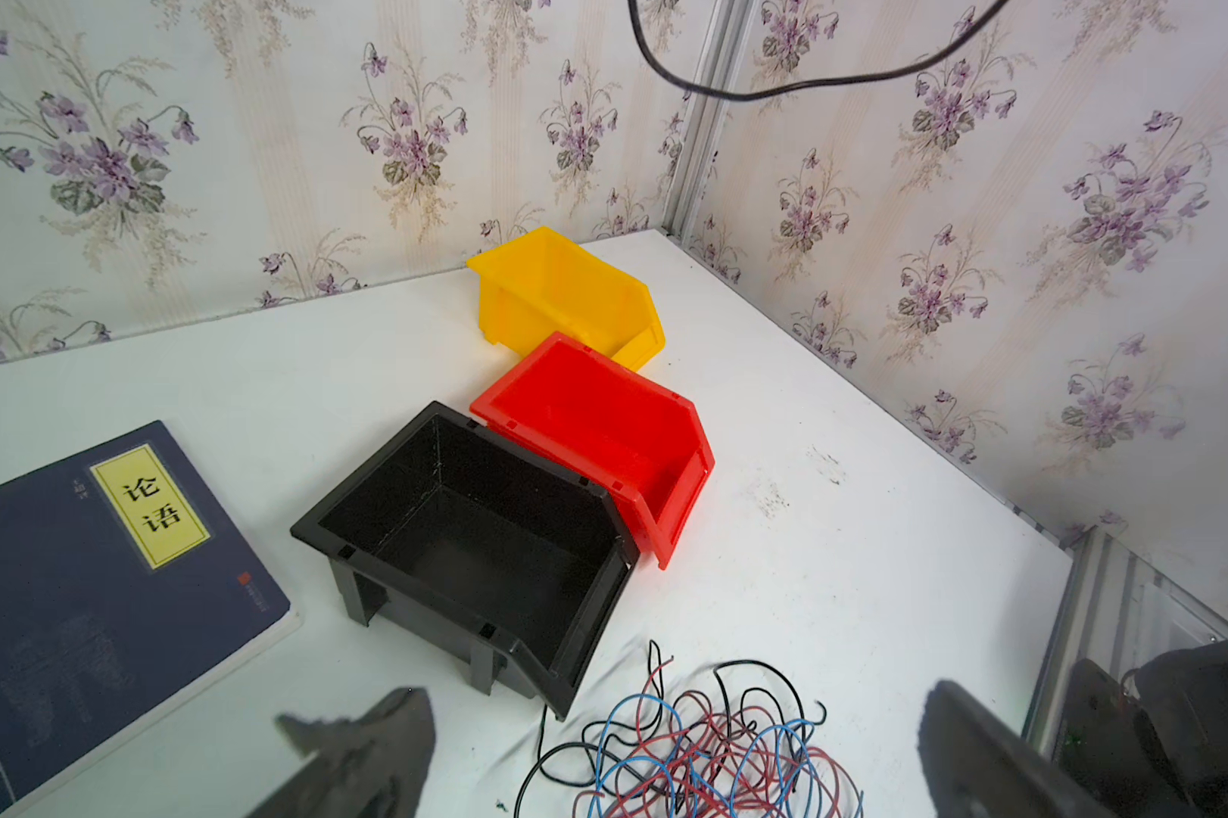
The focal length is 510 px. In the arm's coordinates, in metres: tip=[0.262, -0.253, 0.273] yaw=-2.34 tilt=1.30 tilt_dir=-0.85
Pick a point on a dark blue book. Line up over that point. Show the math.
Dark blue book: pixel (119, 590)
Spot straight below the gripper: below the image
Error right in the image ≈ -0.262 m
Error up in the image ≈ 0.118 m
Image right, in the arm's axes = (cos(yaw), sin(yaw)) = (cos(-2.34), sin(-2.34)) = (-0.696, -0.718)
Image up, in the arm's axes = (-sin(yaw), cos(yaw)) = (0.718, -0.696)
Move = error right × image right + error up × image up = -0.262 × (-0.696, -0.718) + 0.118 × (0.718, -0.696) = (0.267, 0.106) m
Goal = tip + move = (0.262, -0.253) + (0.267, 0.106) = (0.529, -0.147) m
Length of the move = √(0.267² + 0.106²) = 0.287 m
Lined up already (within 0.02 m)? 0.287 ≥ 0.02, so no
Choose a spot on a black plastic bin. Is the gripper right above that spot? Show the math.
Black plastic bin: pixel (472, 543)
Spot straight below the gripper: below the image
Error right in the image ≈ -0.084 m
Error up in the image ≈ 0.186 m
Image right, in the arm's axes = (cos(yaw), sin(yaw)) = (cos(-2.34), sin(-2.34)) = (-0.696, -0.718)
Image up, in the arm's axes = (-sin(yaw), cos(yaw)) = (0.718, -0.696)
Move = error right × image right + error up × image up = -0.084 × (-0.696, -0.718) + 0.186 × (0.718, -0.696) = (0.192, -0.069) m
Goal = tip + move = (0.262, -0.253) + (0.192, -0.069) = (0.454, -0.322) m
Length of the move = √(0.192² + (-0.069)²) = 0.204 m
Lined up (within 0.02 m)? 0.204 ≥ 0.02, so no
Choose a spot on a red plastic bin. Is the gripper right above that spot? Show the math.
Red plastic bin: pixel (578, 408)
Spot straight below the gripper: below the image
Error right in the image ≈ -0.027 m
Error up in the image ≈ 0.324 m
Image right, in the arm's axes = (cos(yaw), sin(yaw)) = (cos(-2.34), sin(-2.34)) = (-0.696, -0.718)
Image up, in the arm's axes = (-sin(yaw), cos(yaw)) = (0.718, -0.696)
Move = error right × image right + error up × image up = -0.027 × (-0.696, -0.718) + 0.324 × (0.718, -0.696) = (0.251, -0.206) m
Goal = tip + move = (0.262, -0.253) + (0.251, -0.206) = (0.513, -0.459) m
Length of the move = √(0.251² + (-0.206)²) = 0.325 m
Lined up (within 0.02 m)? 0.325 ≥ 0.02, so no
